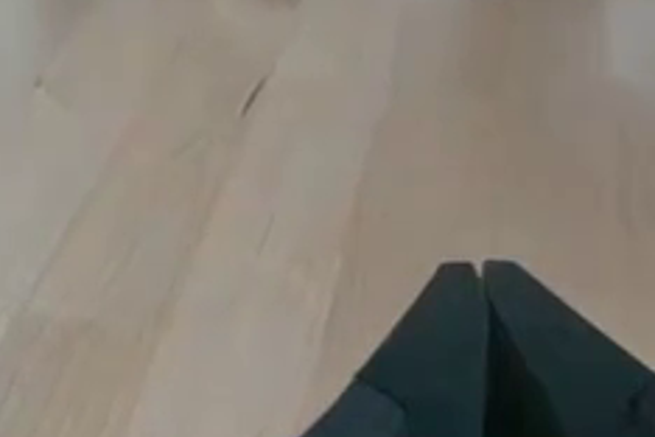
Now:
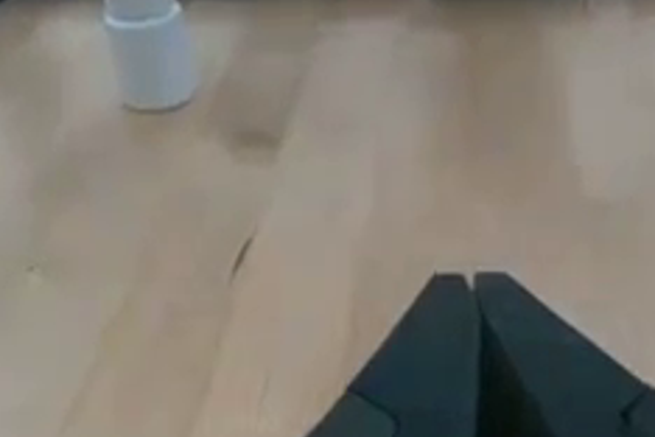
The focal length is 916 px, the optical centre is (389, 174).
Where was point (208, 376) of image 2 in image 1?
[211, 209]
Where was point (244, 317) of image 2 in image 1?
[253, 157]
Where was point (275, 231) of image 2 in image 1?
[291, 76]
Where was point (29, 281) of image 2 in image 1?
[34, 97]
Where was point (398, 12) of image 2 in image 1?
out of view
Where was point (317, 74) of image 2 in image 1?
out of view
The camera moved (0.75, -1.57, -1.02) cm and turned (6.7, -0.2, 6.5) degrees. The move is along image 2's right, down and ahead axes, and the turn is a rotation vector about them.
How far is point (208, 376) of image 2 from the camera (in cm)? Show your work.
Match in image 1: (211, 209)
Lens distortion: small
Without the rotation = (211, 209) rotated by (-6.7, 0.2, -6.5) degrees = (223, 337)
Disparity in y = 337 − 376 = -39 px
Pixels from centre = 337 − 174 = 163 px
Depth = (focal length × move down − pixels from centre × move ahead) / disparity = (916 × (-1.57) − 163 × (-1.02)) / (-39) = (-1438.12 − (-166.26)) / (-39) = -1271.86 / (-39) = 32.6 cm
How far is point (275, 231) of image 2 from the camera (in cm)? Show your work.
Match in image 1: (291, 76)
Lens distortion: small
Without the rotation = (291, 76) rotated by (-6.7, 0.2, -6.5) degrees = (290, 195)
Disparity in y = 195 − 231 = -36 px
Pixels from centre = 195 − 174 = 21 px
Depth = (focal length × move down − pixels from centre × move ahead) / disparity = (916 × (-1.57) − 21 × (-1.02)) / (-36) = (-1438.12 − (-21.42)) / (-36) = -1416.7 / (-36) = 39.4 cm
